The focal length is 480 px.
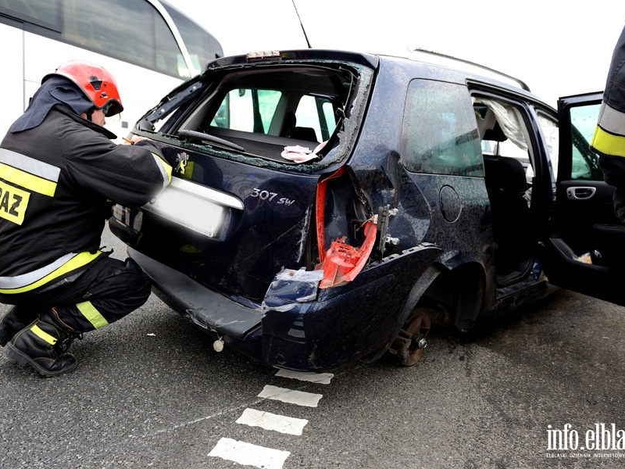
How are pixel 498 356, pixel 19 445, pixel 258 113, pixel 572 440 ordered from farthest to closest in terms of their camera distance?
pixel 258 113, pixel 498 356, pixel 572 440, pixel 19 445

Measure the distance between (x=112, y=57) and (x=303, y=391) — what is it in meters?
5.21

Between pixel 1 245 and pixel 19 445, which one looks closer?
pixel 19 445

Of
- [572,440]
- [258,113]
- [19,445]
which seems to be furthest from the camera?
[258,113]

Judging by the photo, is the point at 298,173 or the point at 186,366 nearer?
the point at 298,173

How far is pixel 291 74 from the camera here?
2844 millimetres

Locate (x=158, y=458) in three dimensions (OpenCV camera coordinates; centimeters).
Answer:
(-58, 85, 182)

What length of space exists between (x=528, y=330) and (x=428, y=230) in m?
1.72

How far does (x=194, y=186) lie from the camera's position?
2212 millimetres

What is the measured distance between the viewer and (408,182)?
83.4 inches

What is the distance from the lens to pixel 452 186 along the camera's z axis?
2356 millimetres

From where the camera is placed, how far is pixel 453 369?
2699 millimetres

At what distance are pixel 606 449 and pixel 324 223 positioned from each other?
1.63 meters

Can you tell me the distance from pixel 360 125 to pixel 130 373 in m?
1.64

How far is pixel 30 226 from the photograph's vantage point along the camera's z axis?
7.12ft

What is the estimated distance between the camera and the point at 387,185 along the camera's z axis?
2.04 metres

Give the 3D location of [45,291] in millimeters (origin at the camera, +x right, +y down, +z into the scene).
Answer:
(-1234, 266, 2233)

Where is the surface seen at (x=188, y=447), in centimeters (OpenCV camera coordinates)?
(-49, 84, 189)

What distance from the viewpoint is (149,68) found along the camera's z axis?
651 centimetres

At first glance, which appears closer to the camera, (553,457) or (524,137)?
(553,457)

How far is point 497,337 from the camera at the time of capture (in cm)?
320

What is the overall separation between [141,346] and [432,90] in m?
2.06

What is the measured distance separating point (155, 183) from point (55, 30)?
4062 millimetres
